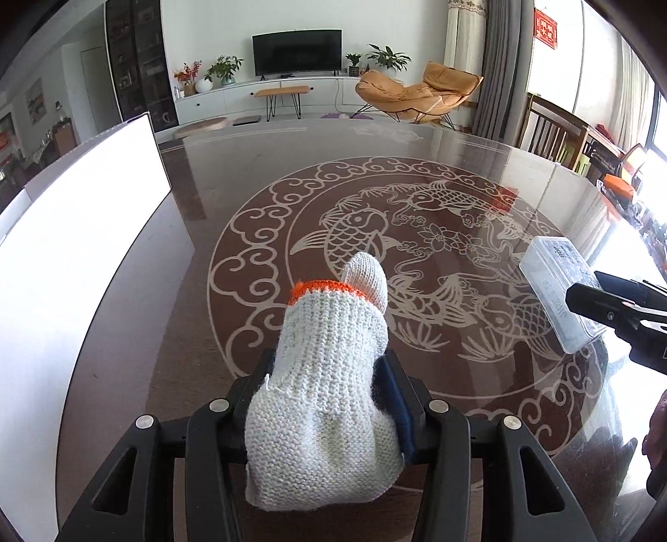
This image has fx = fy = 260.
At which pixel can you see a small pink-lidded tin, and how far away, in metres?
I don't see the small pink-lidded tin anywhere in the frame.
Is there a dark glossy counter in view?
Yep.
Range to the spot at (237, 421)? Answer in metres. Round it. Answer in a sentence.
The camera's distance to the spot at (237, 421) comes out to 0.07 m.
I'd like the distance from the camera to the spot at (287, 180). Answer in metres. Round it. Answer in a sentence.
The estimated depth of the spot at (287, 180) from the camera is 0.24 m.
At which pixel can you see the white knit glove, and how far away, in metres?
(328, 378), 0.08 m
